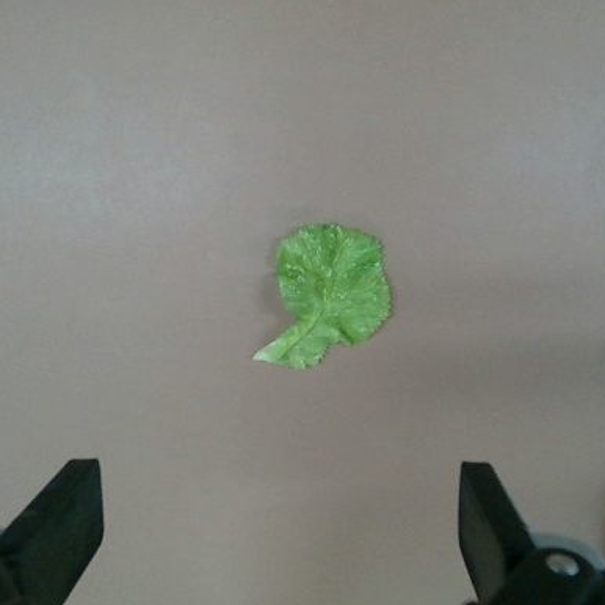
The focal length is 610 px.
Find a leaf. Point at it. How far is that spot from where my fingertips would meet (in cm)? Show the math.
Where the fingertips would meet: pixel (280, 496), depth ≈ 16.4 cm
Leaf: pixel (333, 279), depth ≈ 61.1 cm
Forward = object depth - fingertip depth = 61.1 - 16.4 = 44.7 cm
Right of the fingertips ≈ 2.5 cm
Down from the fingertips ≈ -4.9 cm
Total distance = sqrt(forward^2 + right^2 + down^2) = sqrt(44.7^2 + 2.5^2 + (-4.9)^2) = 45.0 cm
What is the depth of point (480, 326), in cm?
63.1
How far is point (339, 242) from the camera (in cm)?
61.0
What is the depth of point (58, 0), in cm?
59.7
